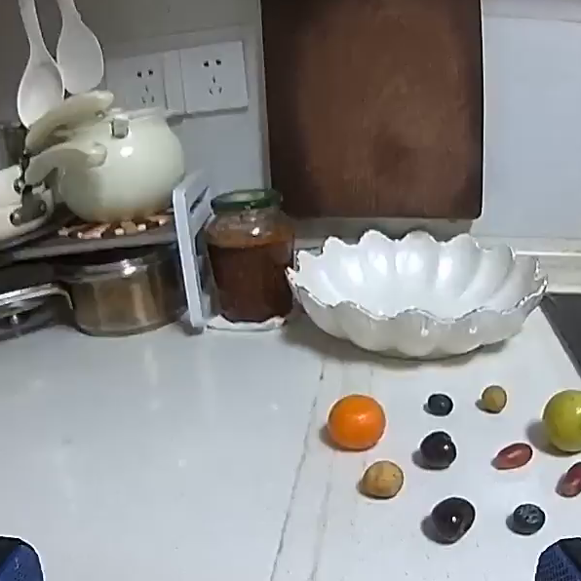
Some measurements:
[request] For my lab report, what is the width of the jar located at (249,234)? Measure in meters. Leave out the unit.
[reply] 0.095
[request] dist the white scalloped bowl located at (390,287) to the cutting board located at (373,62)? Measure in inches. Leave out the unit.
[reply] 11.1
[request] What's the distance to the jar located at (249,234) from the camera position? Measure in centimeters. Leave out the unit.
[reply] 65.0
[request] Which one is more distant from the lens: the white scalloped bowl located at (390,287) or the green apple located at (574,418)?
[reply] white scalloped bowl
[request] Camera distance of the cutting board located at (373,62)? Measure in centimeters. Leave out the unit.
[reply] 65.3
